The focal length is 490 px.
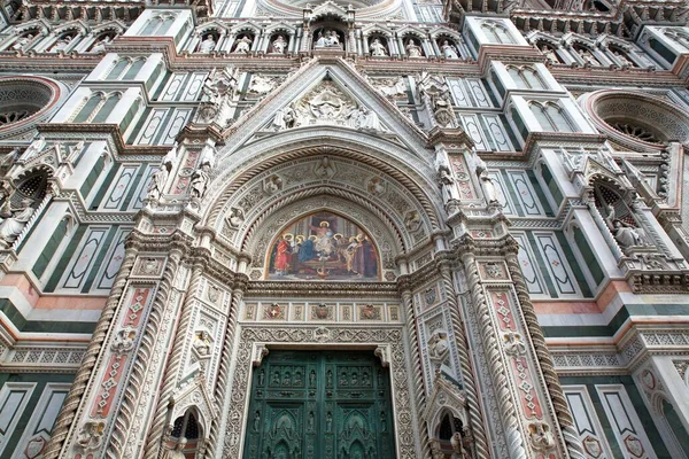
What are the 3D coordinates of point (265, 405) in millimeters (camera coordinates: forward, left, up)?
(7363, 1178, -2639)

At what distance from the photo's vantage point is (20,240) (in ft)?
24.8

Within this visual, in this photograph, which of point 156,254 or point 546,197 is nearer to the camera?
point 156,254

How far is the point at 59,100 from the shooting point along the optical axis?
11938mm

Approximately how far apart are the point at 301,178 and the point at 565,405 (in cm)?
651

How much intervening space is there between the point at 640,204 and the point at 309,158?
6275mm

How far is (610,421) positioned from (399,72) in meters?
9.95

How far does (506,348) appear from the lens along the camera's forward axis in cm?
657

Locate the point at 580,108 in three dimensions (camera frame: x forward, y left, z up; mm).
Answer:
(12062, -5789, 2972)

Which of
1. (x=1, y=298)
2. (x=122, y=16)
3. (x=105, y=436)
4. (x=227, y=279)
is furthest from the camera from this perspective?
(x=122, y=16)

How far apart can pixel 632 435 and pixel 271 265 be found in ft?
20.1

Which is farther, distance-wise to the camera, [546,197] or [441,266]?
[546,197]

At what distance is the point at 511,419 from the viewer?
5.86 m

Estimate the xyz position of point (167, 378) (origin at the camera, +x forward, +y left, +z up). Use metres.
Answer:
(6.36, 2.29, -1.92)

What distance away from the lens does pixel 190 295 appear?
24.2 feet

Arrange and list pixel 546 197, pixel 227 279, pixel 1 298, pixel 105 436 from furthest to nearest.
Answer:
pixel 546 197 > pixel 227 279 > pixel 1 298 > pixel 105 436

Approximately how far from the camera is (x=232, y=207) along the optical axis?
9.29 m

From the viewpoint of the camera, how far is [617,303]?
7363 millimetres

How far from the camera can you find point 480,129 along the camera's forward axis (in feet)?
38.1

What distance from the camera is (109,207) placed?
920 centimetres

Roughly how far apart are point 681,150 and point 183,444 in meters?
11.6

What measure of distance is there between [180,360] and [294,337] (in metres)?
1.94

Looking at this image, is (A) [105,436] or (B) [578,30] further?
(B) [578,30]
